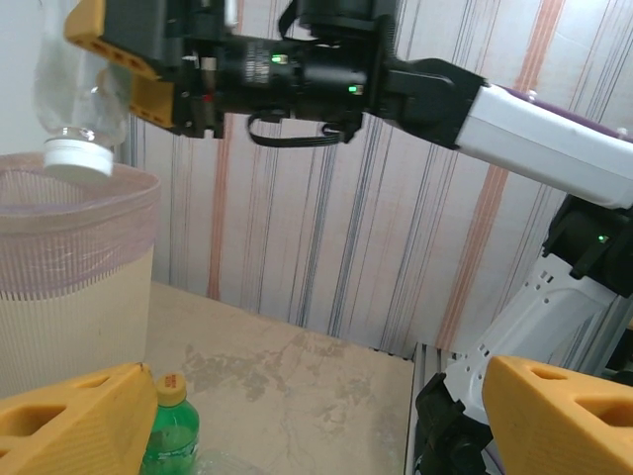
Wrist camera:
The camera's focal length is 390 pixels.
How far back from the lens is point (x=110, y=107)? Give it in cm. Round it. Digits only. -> 28
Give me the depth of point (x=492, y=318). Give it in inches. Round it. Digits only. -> 29
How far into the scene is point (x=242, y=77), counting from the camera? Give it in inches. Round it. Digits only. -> 11
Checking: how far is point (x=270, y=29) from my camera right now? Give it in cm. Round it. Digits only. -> 70
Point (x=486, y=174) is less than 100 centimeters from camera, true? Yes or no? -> Yes.
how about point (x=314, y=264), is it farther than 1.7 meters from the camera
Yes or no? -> No.
